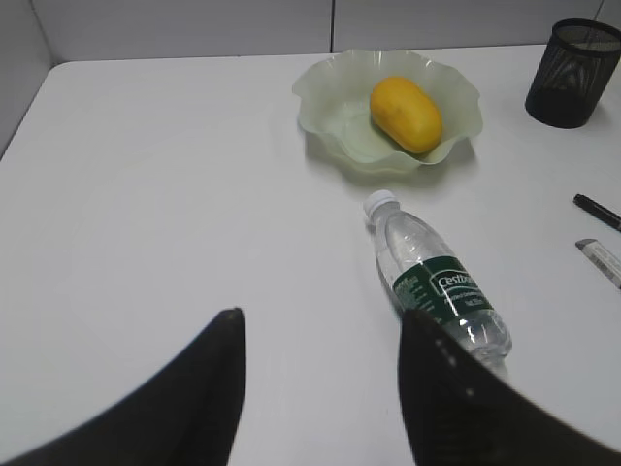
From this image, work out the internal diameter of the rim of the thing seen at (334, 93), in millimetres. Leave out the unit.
188

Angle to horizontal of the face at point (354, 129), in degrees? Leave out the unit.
1

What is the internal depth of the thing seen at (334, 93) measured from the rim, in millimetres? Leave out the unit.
51

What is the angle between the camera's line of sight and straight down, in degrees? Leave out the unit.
40

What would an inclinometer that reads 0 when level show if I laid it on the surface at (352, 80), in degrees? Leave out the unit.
56

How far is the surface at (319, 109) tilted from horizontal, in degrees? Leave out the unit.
60

